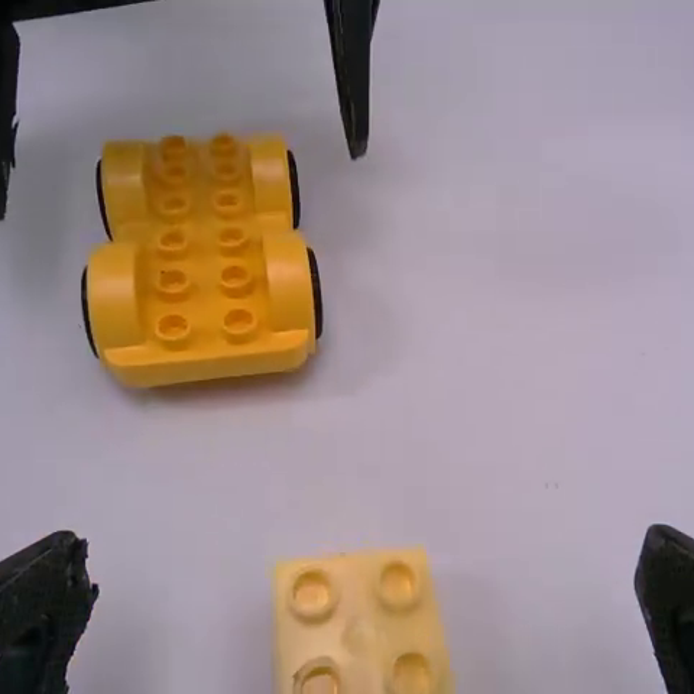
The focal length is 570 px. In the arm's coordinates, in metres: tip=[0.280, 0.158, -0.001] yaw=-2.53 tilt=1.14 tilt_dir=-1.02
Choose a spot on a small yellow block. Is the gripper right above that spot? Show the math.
Small yellow block: pixel (360, 629)
Spot straight below the gripper: (353, 592)
Offset right in the image ≈ 0.002 m
Offset up in the image ≈ -0.006 m
Image right, in the arm's axes = (cos(yaw), sin(yaw)) = (cos(-2.53), sin(-2.53)) = (-0.819, -0.574)
Image up, in the arm's axes = (-sin(yaw), cos(yaw)) = (0.574, -0.819)
Move = offset right × image right + offset up × image up = 0.002 × (-0.819, -0.574) + (-0.006) × (0.574, -0.819) = (-0.005, 0.004) m
Target = tip + move = (0.280, 0.158) + (-0.005, 0.004) = (0.275, 0.162) m
Length of the move = √((-0.005)² + 0.004²) = 0.006 m
Lined up (within 0.02 m)? 0.006 < 0.02, so yes
